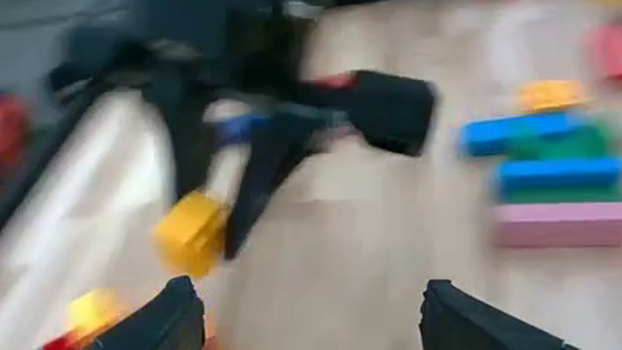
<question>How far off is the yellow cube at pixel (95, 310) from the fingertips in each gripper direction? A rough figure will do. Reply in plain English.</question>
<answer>12 centimetres to the left, 11 centimetres down and 18 centimetres forward from the fingertips.</answer>
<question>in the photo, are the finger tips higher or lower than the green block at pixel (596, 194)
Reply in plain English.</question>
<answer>The finger tips are lower in the photo.</answer>
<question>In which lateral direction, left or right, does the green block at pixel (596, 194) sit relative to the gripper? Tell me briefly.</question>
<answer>For the green block at pixel (596, 194), it's right.</answer>
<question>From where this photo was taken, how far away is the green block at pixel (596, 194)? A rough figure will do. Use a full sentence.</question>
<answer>The camera is 31 centimetres from the green block at pixel (596, 194).</answer>
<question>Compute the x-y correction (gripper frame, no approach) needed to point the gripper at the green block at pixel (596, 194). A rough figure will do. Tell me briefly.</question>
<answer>Move 19 centimetres to the right and 4 centimetres down.</answer>
